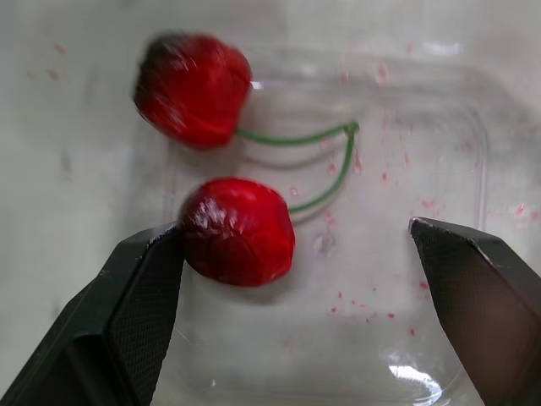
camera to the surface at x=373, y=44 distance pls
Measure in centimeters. around 10.5 cm
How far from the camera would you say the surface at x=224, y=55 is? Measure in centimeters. around 8.9 cm
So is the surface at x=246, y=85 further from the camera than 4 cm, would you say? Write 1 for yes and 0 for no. 1
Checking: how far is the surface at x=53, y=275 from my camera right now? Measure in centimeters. around 10.2 cm
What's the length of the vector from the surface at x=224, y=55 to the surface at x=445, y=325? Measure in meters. around 0.092 m
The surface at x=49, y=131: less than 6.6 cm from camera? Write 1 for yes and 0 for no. 0
